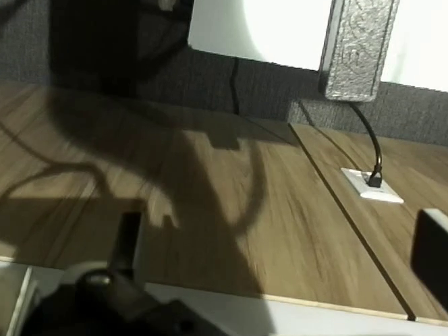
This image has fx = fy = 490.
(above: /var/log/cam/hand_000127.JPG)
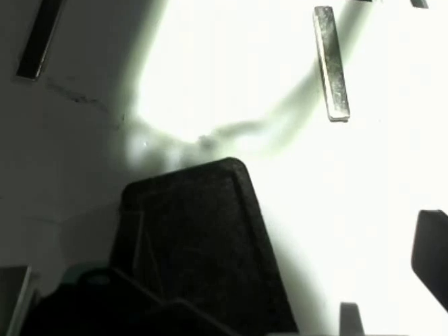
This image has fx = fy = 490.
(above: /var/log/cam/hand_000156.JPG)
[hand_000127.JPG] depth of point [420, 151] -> approx. 1394 millimetres
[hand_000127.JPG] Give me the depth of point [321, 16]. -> approx. 471 millimetres
